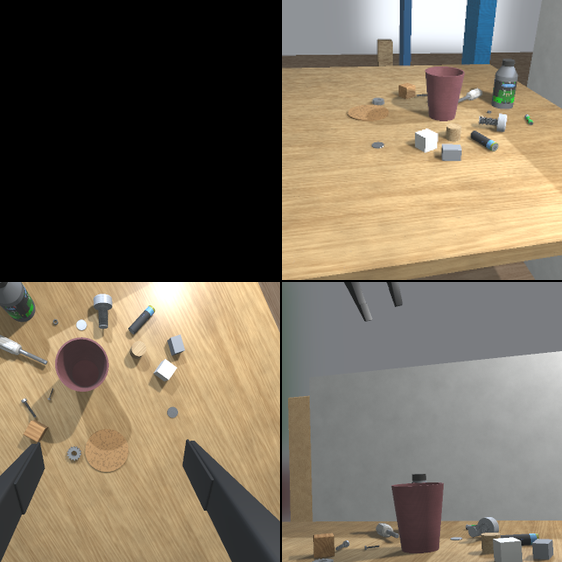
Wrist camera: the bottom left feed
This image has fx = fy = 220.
- the gear located at (74, 456) further than 900mm from cam
Yes or no?
= No
- Give me the direct distance from the cup located at (82, 365) to the cylinder located at (138, 349). [millimeters] Roughly is fine. Digits only.
= 122
- For this image, determine the depth of the cube located at (36, 431). [millimeters] Roughly is fine. Digits only.
= 419
